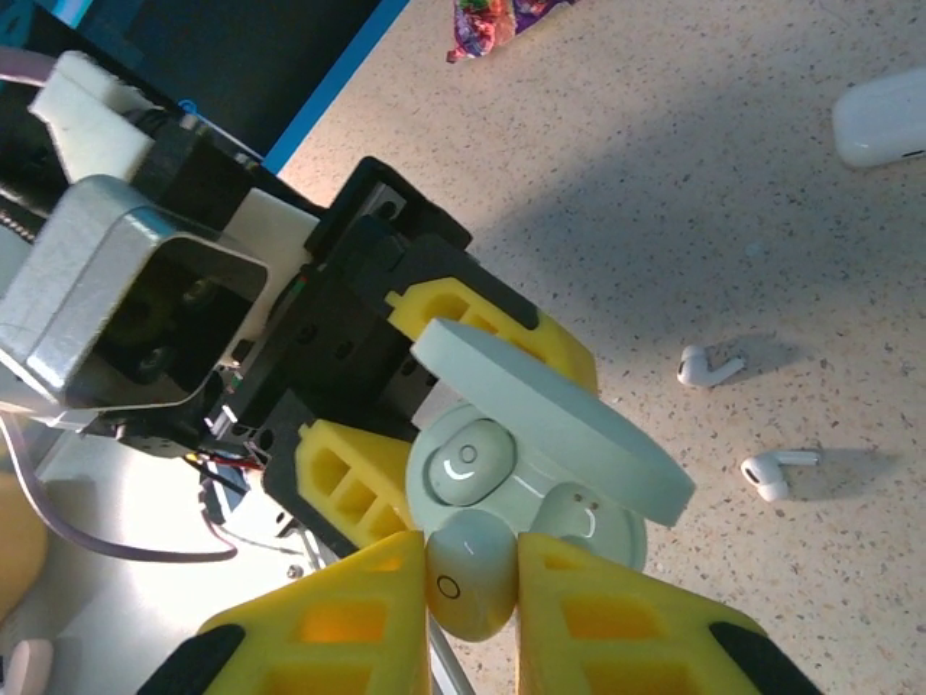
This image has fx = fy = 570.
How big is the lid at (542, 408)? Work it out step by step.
Physical span ≈ 5.4 cm
Opposite edges: (428, 327), (683, 508)
Span in the image = sqrt((683 - 428)^2 + (508 - 327)^2) = 313 px
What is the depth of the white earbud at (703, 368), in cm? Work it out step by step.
Physical span ≈ 2.6 cm
Opposite edges: (680, 362), (730, 376)
Span in the image = sqrt((730 - 680)^2 + (376 - 362)^2) = 52 px
Depth = focal length * physical span / span in the image = 570 * 2.6 / 52 = 28.5 cm
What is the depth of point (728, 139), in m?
0.332
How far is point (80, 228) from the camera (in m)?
0.103
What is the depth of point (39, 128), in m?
0.159
